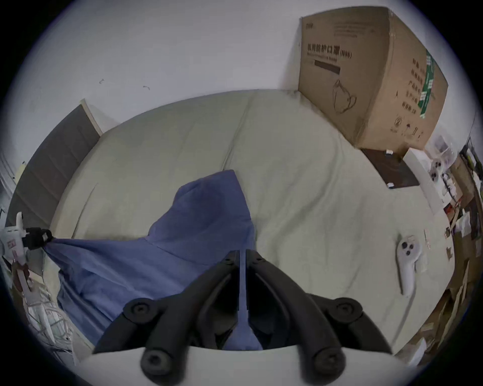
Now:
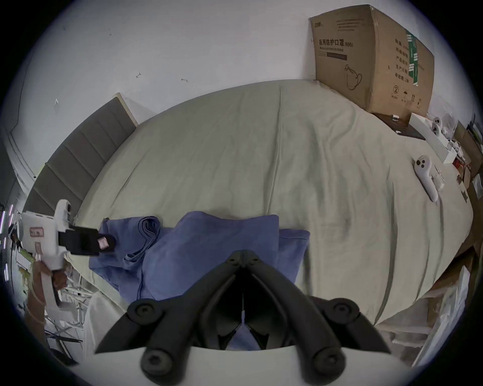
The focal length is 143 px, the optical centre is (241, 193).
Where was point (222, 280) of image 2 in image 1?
on the gripper
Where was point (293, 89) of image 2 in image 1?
[264, 106]
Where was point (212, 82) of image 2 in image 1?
[175, 90]
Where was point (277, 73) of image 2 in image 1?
[252, 81]
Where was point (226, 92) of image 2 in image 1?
[186, 105]
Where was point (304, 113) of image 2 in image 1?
[262, 158]
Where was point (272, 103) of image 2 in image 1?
[225, 135]
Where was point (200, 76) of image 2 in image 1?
[163, 83]
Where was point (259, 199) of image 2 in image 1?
hidden
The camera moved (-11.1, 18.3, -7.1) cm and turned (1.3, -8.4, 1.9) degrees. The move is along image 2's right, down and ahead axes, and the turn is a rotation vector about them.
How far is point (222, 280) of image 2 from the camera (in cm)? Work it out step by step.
Match in image 1: it moves with the camera, so can't triangulate
Depth by eye ~ 6.9 cm
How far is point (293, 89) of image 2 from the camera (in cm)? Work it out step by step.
Match in image 1: (264, 106)
Lens distortion: too large to triangulate
Depth by eye ~ 56.9 cm
